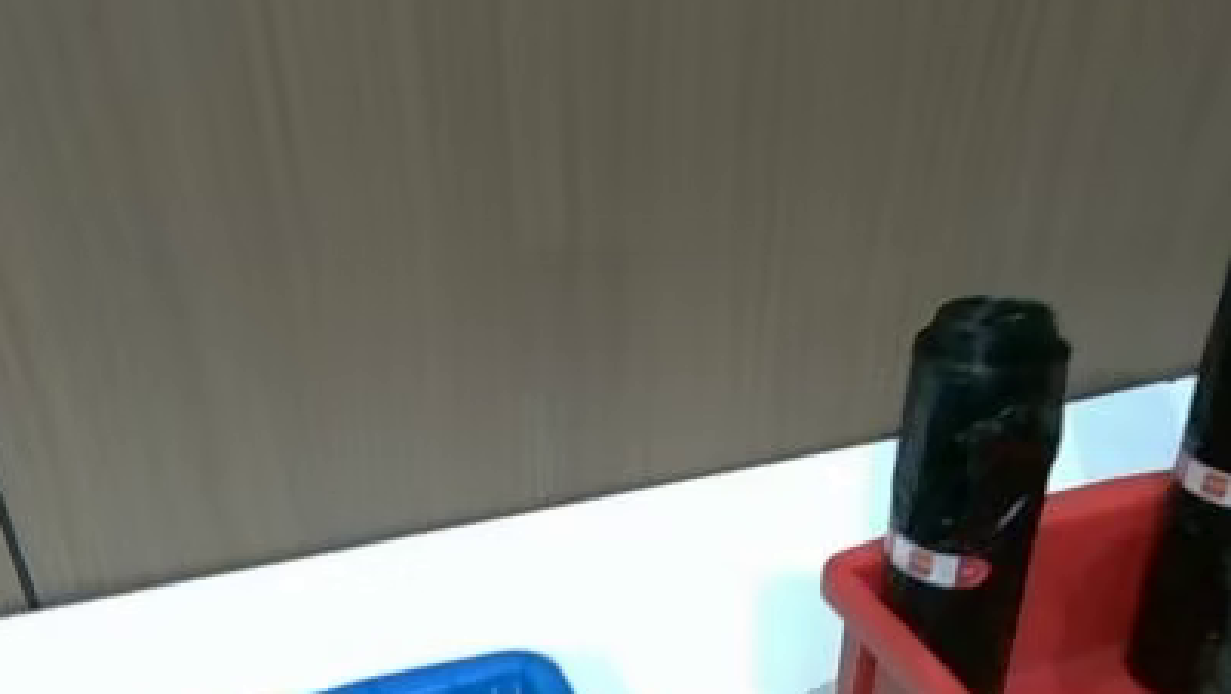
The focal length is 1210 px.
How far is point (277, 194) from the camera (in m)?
0.45
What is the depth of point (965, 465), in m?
0.33
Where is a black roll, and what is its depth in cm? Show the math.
Location: (993, 357)
Edges: (895, 487), (1037, 508)
Size in pixels = √((1037 − 895)² + (508 − 487)²) = 144 px
Actual size ≈ 3.9 cm
Distance from the camera = focal length × actual size / size in pixels = 1210 × 3.9 / 144 = 32.8 cm
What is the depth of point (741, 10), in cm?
46.3
